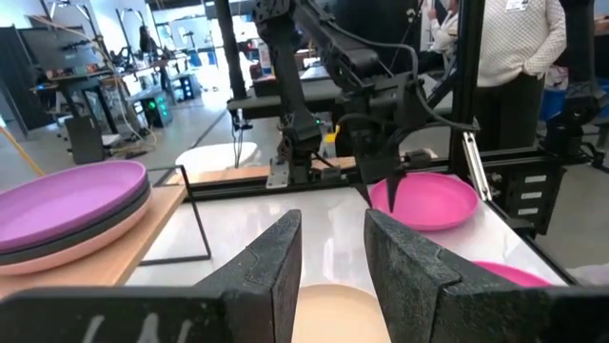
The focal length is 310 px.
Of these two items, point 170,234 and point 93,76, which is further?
point 93,76

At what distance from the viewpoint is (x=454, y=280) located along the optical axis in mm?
59

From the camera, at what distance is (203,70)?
4942 millimetres

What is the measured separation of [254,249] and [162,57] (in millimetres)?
5114

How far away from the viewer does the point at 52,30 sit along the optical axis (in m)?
3.487

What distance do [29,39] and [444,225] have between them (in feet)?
15.253

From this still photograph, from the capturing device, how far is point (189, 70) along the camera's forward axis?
4.841 meters

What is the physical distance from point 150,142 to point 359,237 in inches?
160.02

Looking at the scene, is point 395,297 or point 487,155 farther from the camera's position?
point 487,155

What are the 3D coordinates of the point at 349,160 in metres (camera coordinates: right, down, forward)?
(0.114, -0.038, 0.826)

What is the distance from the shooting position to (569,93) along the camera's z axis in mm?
597

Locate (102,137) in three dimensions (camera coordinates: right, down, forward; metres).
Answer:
(-2.624, -0.473, 3.914)

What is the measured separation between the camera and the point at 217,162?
1.500m

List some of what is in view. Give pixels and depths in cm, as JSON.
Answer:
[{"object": "white sweater", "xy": [515, 38], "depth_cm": 133.6}]

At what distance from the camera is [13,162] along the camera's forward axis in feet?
11.983

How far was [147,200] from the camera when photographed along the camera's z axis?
1.268ft

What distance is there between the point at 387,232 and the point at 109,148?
449.6 cm

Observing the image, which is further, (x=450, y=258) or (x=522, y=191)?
(x=522, y=191)
